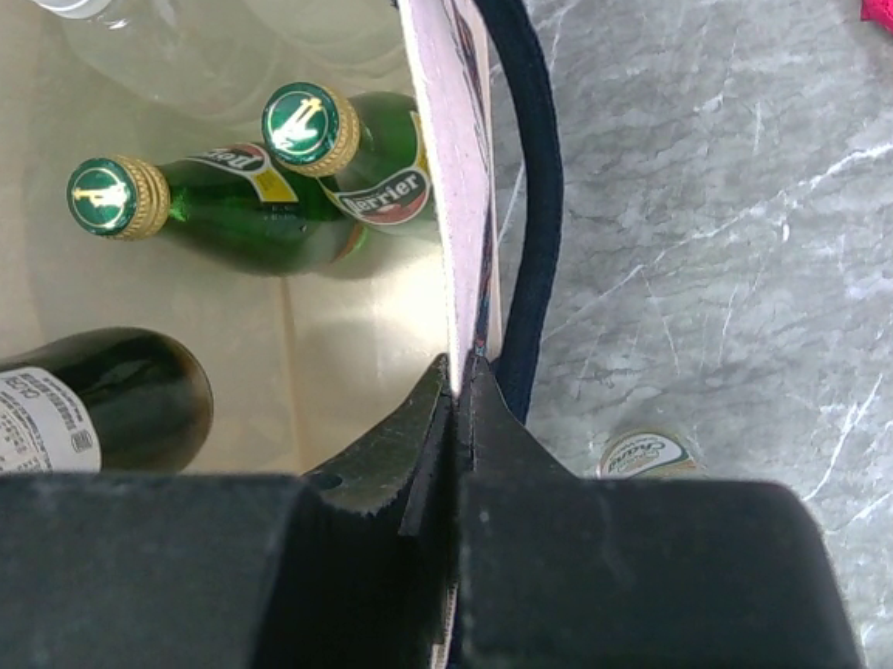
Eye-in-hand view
Quick check: width of the green cap at (310, 126)? (in mm) Leave out the unit. 29
What is the distance between the Perrier bottle at (228, 203) and the green cap at (310, 126), measured point to point? (in mm) Leave out the unit. 78
For this image, determine the depth of the Perrier bottle at (228, 203). (in mm) Leave out the unit. 241
